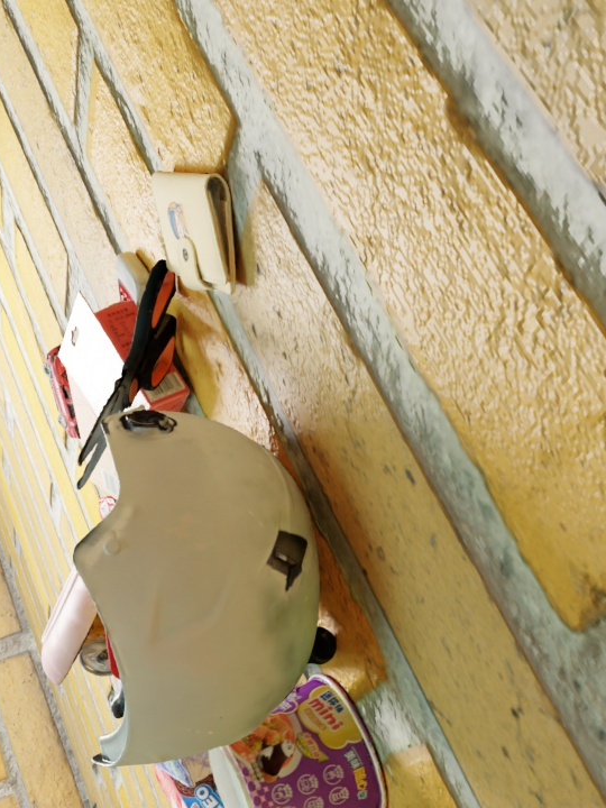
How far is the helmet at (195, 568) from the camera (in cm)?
70.1
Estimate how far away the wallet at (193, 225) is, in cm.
73.7
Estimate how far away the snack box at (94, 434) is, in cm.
115.7
